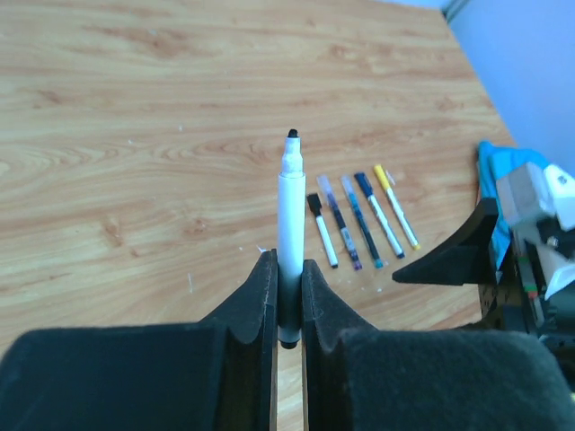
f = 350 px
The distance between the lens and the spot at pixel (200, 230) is forty-one centimetres.
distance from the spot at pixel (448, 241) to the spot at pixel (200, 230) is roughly twenty-six centimetres
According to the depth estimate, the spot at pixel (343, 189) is fifty-one centimetres from the camera.
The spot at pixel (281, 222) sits twelve centimetres from the camera.
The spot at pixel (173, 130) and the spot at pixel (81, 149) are eleven centimetres apart.
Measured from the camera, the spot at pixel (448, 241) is thirty-one centimetres away.
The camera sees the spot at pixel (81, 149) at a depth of thirty-nine centimetres.
